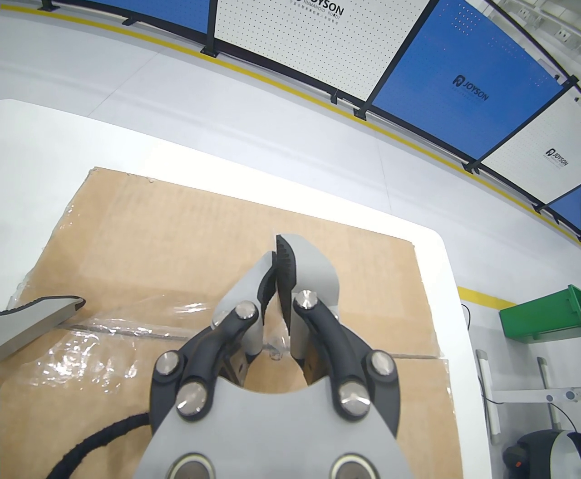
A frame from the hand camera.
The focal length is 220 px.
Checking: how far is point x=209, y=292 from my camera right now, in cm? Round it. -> ~16 centimeters
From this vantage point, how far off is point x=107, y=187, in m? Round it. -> ~0.16 meters
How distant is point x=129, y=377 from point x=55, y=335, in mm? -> ~49 millimeters
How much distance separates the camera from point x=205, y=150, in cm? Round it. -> ~127 centimeters
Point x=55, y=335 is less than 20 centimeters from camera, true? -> yes
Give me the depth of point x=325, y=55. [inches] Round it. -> ~70 inches
